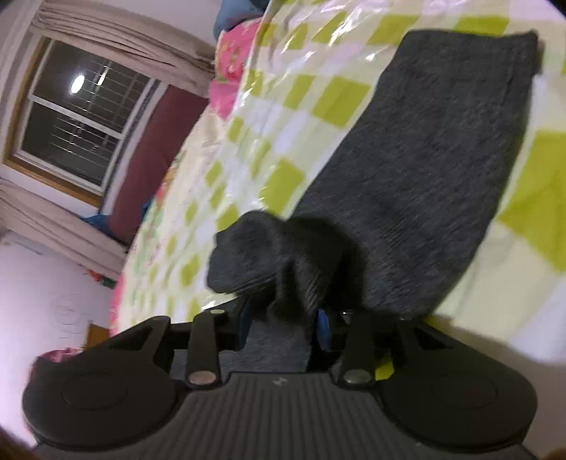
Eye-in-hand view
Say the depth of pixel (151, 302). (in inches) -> I'd estimate 24.5 inches.
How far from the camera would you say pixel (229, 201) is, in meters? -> 0.424 meters, roughly.
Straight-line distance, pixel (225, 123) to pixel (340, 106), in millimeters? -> I get 430 millimeters.
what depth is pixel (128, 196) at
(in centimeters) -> 208.9 centimeters from the camera.
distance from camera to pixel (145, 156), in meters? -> Somewhere near 1.944 meters.
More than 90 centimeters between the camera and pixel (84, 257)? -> yep
